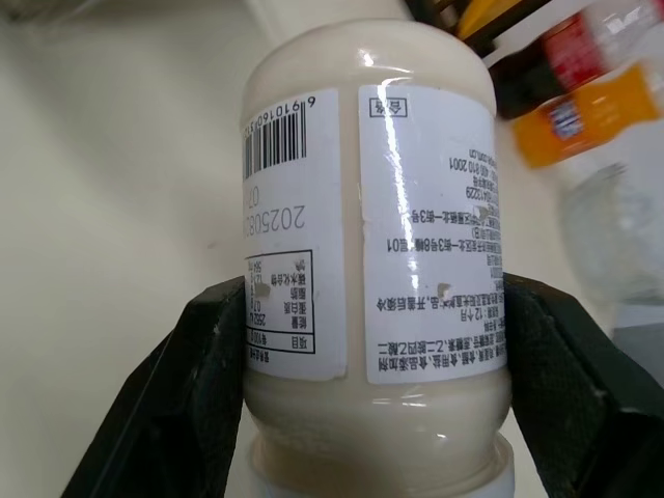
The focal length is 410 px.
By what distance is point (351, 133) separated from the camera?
71 mm

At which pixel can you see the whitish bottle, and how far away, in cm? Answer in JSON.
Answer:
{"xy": [369, 219], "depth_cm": 6.8}

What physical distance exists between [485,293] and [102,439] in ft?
0.21

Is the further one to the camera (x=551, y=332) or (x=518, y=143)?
(x=518, y=143)

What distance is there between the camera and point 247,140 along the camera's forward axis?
0.09m

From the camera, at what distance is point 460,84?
3.06 inches

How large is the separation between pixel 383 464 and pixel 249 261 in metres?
0.04

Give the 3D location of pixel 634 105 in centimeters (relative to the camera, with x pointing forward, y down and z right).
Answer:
(37.3, -13.2, 28.5)

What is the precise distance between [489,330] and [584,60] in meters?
0.38

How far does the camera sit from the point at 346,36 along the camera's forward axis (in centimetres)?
7.4

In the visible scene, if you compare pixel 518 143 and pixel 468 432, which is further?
pixel 518 143

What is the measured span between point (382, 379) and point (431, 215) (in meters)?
0.03

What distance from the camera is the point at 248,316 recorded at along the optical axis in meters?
0.08

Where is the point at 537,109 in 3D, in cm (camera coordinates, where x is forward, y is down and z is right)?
(41.3, -14.1, 21.7)

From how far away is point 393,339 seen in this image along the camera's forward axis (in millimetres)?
66

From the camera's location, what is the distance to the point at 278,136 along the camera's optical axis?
0.251 feet

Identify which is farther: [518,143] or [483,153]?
[518,143]

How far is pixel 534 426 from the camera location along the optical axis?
7.3cm
